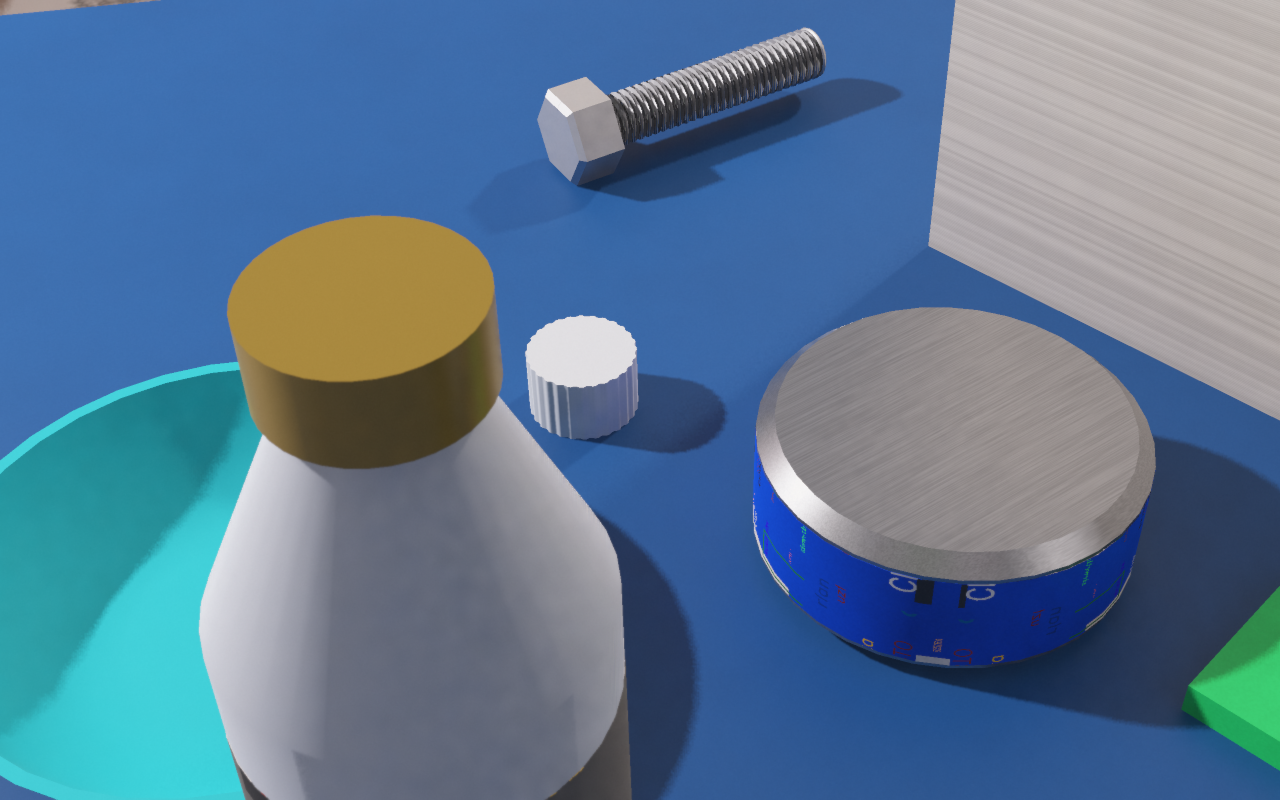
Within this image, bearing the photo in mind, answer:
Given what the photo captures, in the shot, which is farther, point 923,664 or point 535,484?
point 923,664

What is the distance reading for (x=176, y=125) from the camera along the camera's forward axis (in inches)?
20.67

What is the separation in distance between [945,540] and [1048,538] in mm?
20

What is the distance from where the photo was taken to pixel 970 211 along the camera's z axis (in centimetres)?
45.3

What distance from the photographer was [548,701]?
0.212 metres

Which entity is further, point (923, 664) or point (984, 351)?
point (984, 351)

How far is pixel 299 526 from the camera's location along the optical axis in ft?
0.655

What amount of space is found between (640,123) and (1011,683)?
0.690ft

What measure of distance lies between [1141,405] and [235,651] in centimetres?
27.3

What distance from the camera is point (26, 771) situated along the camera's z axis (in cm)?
31.5

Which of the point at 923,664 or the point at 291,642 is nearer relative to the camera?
the point at 291,642

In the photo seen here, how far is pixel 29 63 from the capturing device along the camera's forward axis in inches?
21.83

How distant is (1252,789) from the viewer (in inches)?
13.28

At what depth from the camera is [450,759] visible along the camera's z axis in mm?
207

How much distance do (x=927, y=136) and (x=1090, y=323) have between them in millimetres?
95

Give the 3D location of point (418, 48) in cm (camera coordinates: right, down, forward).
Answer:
(-7.2, -11.4, 55.6)

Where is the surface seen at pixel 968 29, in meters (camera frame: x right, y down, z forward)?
(0.081, -0.091, 0.423)
